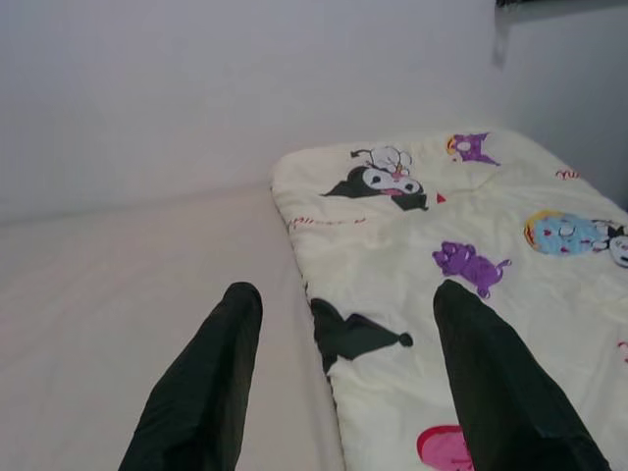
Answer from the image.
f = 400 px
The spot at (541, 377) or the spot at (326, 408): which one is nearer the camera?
The spot at (541, 377), by the look of it.
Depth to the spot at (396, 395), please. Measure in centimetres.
Somewhere near 42.7 centimetres.
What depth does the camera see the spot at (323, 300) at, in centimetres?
About 55.8 centimetres.
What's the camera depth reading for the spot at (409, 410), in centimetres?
Depth: 41.1 centimetres.
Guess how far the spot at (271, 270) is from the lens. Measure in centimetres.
Estimated at 70.4 centimetres.
